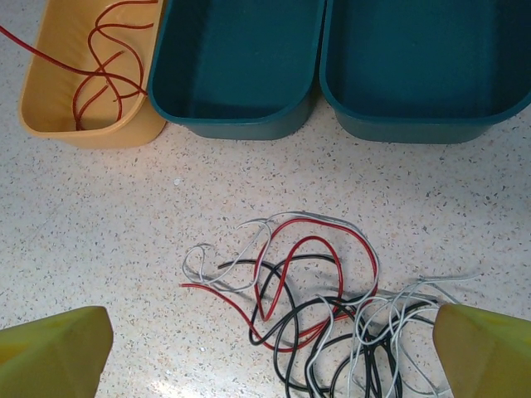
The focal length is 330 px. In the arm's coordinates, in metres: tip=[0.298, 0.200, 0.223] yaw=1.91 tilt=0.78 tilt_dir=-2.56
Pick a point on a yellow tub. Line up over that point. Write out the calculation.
Yellow tub: pixel (87, 133)
Where the gripper would land: (326, 308)
Offset right in the image ~ -0.220 m
Offset up in the image ~ 0.167 m
Image right, in the arm's axes = (cos(yaw), sin(yaw)) = (cos(1.91), sin(1.91)) = (-0.333, 0.943)
Image up, in the arm's axes = (-sin(yaw), cos(yaw)) = (-0.943, -0.333)
Move = offset right * image right + offset up * image up = -0.220 * (-0.333, 0.943) + 0.167 * (-0.943, -0.333) = (-0.084, -0.263) m
New position = tip + move = (0.298, 0.200) + (-0.084, -0.263) = (0.214, -0.063) m
Length of the move = sqrt((-0.084)**2 + (-0.263)**2) = 0.276 m
Lined up before moving (within 0.02 m)? 0.276 >= 0.02, so no
